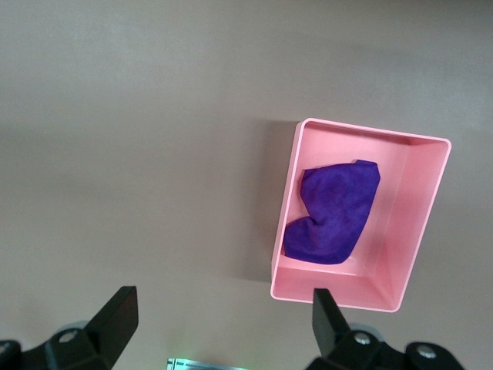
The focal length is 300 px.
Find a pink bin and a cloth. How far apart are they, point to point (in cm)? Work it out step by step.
Pink bin: pixel (370, 280), depth ≈ 62.6 cm
Cloth: pixel (337, 192), depth ≈ 55.6 cm
Gap across the image ≈ 21.0 cm
Depth gap = 62.6 - 55.6 = 7.0 cm
Total distance = √(gap across the image² + depth gap²) = √(21.0² + 7.0²) = 22.1 cm
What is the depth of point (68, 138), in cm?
55.7
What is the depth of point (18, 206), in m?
0.591
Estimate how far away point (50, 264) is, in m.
0.624
